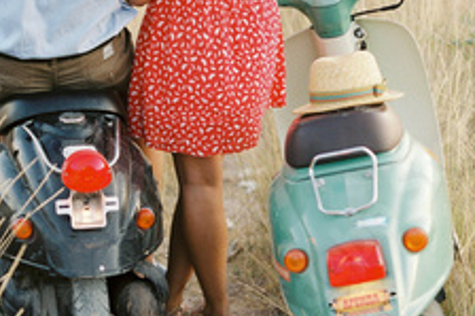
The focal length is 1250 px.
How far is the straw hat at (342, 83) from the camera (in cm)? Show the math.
Endpoints: (294, 110), (402, 93)
Real size ≈ 28.2 cm
Apparent size = √((402 - 294)² + (110 - 93)²) = 109 px
Distance from the camera = focal length · real size / apparent size = 1250 · 28.2 / 109 = 323.4 cm
